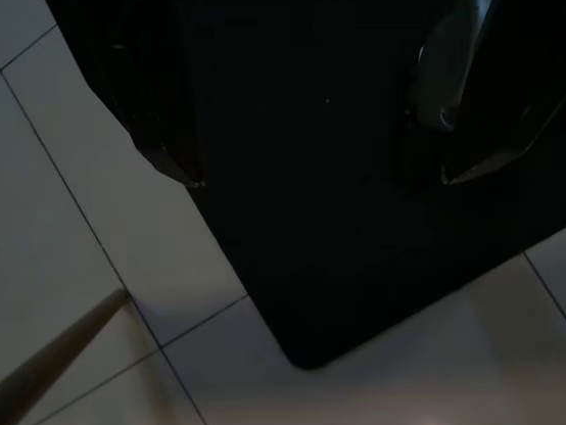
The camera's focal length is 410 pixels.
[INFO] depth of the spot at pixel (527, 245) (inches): 22.7
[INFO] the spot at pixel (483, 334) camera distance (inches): 23.2
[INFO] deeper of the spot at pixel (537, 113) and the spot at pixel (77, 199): spot at pixel (77, 199)
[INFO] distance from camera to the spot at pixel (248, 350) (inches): 26.0
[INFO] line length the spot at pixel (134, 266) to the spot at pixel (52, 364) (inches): 9.9
